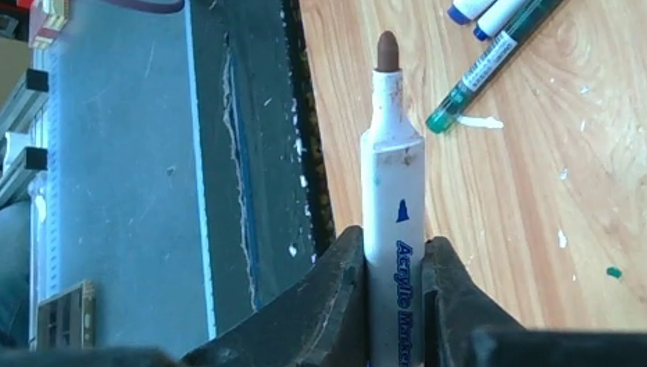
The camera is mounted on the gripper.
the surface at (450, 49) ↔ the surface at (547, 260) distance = 11.5 centimeters
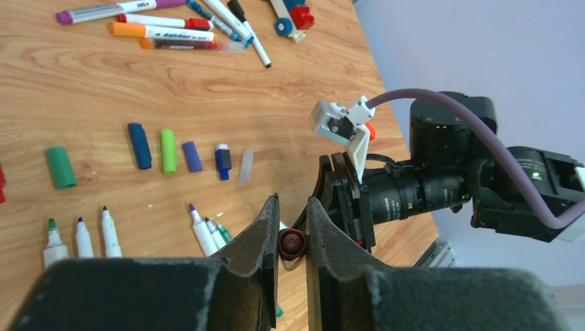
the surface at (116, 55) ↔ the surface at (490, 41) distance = 74.3 centimeters
